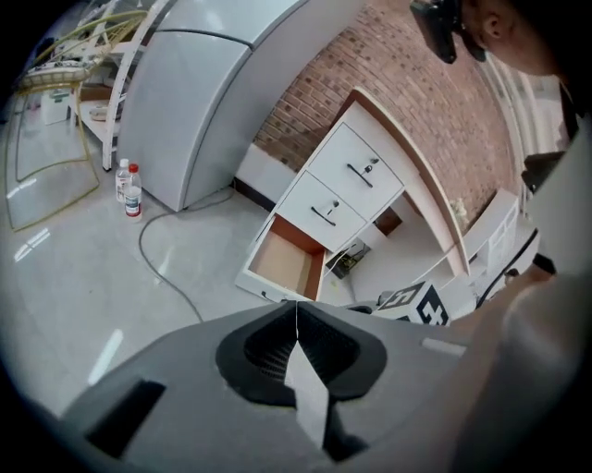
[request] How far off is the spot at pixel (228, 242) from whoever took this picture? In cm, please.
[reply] 63.0 cm.
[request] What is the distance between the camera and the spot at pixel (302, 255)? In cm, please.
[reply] 69.6 cm.
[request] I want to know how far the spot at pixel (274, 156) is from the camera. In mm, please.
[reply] 900 mm.
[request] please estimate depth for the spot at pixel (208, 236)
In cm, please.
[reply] 57.2 cm.
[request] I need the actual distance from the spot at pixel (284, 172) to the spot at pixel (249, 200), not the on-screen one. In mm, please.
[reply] 333 mm.
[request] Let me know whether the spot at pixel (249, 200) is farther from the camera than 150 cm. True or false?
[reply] False.
